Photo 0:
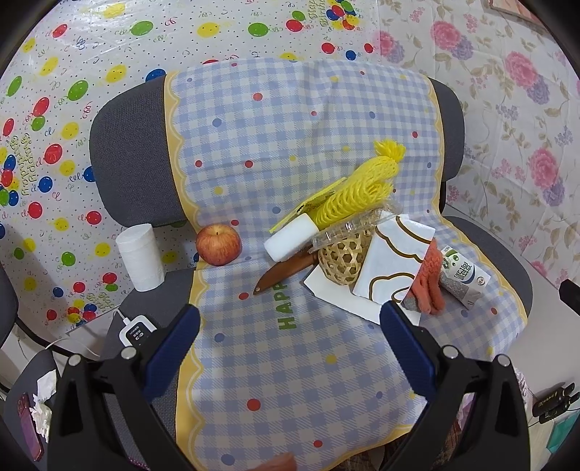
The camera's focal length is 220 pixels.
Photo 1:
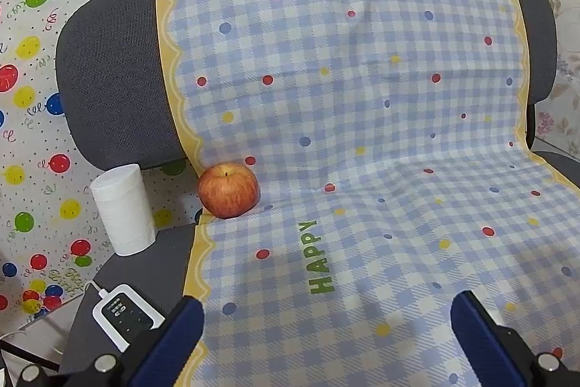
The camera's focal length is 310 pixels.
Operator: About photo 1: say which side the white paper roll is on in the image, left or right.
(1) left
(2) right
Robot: (1) left
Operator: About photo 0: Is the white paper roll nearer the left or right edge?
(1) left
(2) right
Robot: (1) left
